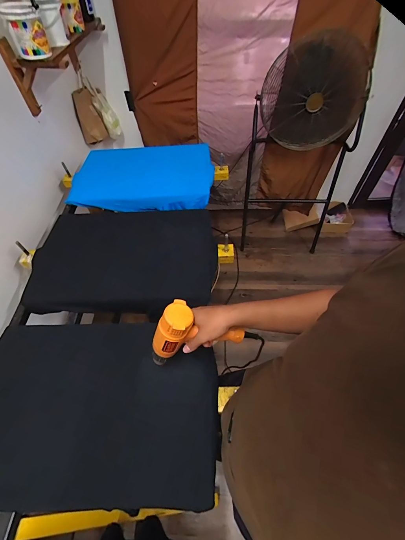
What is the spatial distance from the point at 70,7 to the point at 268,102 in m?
0.984

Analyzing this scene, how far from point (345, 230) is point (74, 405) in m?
2.228

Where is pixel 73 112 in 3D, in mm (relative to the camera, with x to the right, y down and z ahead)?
(-711, -867, 1436)

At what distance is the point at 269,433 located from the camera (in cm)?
33.1

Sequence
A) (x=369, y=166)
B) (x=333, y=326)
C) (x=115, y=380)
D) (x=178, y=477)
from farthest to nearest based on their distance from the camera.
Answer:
(x=369, y=166)
(x=115, y=380)
(x=178, y=477)
(x=333, y=326)

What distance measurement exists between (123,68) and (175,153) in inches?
26.55

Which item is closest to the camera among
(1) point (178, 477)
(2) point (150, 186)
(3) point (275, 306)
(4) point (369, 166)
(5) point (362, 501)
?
(5) point (362, 501)

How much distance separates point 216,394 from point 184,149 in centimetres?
113.8

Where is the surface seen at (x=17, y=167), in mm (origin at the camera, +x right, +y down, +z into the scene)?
(-778, -431, 1097)

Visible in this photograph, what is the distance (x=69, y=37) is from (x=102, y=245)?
2.980 feet

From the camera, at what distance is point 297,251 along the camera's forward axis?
201.8 cm

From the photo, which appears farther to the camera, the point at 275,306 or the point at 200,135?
the point at 200,135

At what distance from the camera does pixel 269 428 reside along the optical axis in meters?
0.334

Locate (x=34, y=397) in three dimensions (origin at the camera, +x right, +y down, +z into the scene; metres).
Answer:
(-0.400, 0.304, 0.619)

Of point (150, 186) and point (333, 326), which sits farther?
point (150, 186)

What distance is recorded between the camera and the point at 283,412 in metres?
0.316

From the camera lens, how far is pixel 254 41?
1.301 metres

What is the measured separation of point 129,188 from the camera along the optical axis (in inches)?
46.32

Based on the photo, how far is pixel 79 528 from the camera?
670 mm

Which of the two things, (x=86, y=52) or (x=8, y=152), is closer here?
(x=8, y=152)

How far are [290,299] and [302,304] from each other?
24mm

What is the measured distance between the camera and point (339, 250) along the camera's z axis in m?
1.971

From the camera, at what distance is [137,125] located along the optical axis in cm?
172.5
